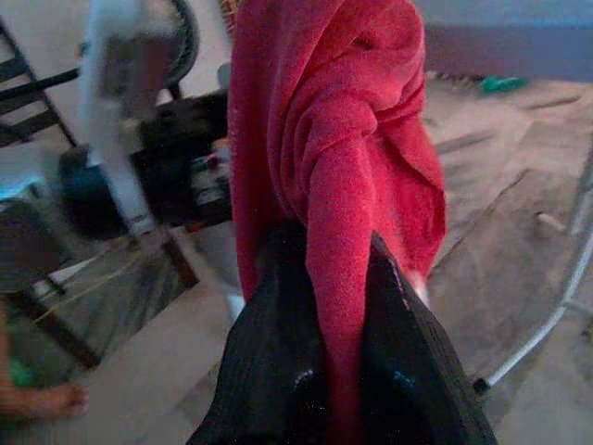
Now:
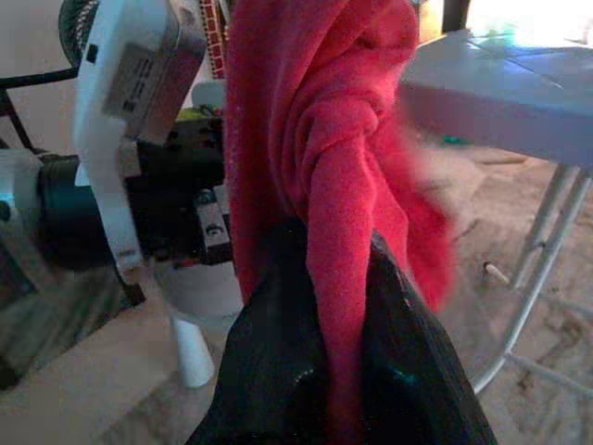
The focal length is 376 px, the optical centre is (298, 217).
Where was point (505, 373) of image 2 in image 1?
[566, 322]
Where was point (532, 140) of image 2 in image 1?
[563, 66]
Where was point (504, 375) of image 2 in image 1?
[565, 325]
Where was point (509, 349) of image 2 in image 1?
[568, 297]
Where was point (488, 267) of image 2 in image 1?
[541, 216]
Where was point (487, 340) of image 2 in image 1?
[544, 290]
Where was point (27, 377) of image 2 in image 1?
[105, 358]
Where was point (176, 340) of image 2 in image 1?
[231, 315]
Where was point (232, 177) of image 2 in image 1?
on the gripper
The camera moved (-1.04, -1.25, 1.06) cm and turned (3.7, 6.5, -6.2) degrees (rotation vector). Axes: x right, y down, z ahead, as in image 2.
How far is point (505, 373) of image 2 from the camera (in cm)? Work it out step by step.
Same point in image 1: (566, 322)
Lens distortion: small
With the camera's turn undone = (566, 322) rotated by (-3.7, -6.5, 6.2) degrees = (498, 365)
Shift in y = 365 − 373 = -8 px, too small to triangulate
Estimated depth ≈ 87.8 cm
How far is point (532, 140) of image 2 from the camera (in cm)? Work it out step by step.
Same point in image 1: (563, 66)
Lens distortion: small
With the camera's turn undone = (563, 66) rotated by (-3.7, -6.5, 6.2) degrees = (511, 127)
Shift in x = 511 − 532 = -21 px
Pixels from centre = 511 − 298 = 213 px
Depth = (focal length × move right − pixels from centre × move ahead) / shift = (376 × (-1.04) − 213 × 1.06) / (-21) = (-391.04 − 225.78) / (-21) = -616.82 / (-21) = 29.4 cm
